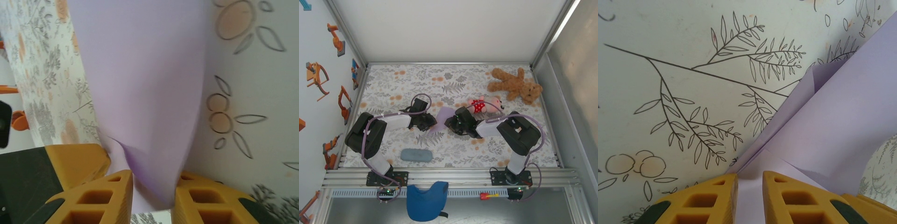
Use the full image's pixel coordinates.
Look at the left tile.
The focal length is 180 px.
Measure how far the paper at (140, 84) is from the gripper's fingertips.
0.050 meters
